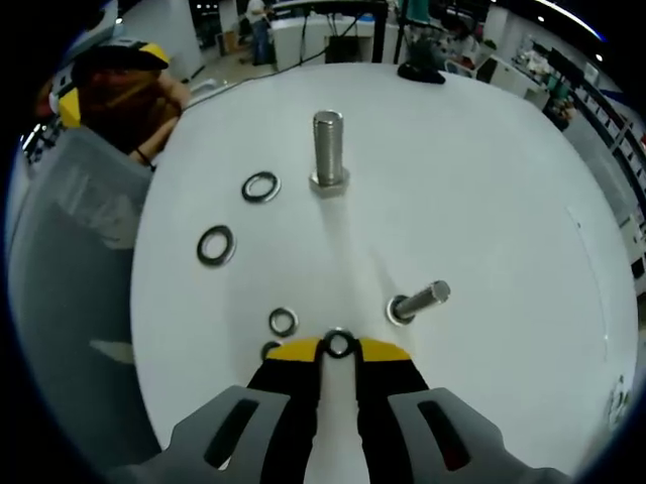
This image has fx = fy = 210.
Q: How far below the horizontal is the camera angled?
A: 63 deg
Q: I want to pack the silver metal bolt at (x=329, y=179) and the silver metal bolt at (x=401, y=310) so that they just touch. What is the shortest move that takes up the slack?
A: 8.9 cm
